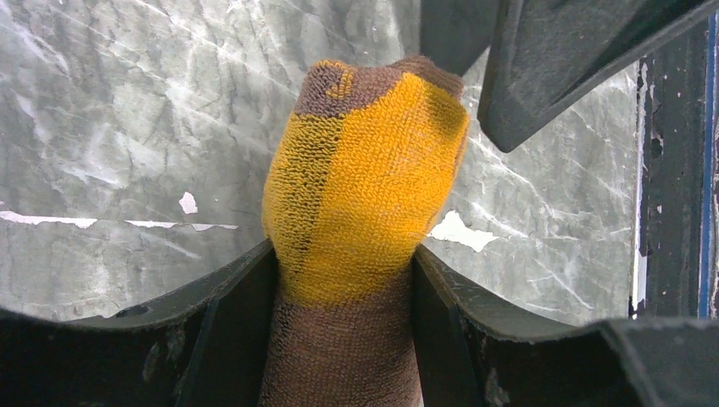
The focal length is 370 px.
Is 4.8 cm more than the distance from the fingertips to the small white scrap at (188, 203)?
no
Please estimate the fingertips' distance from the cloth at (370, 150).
5.6 cm
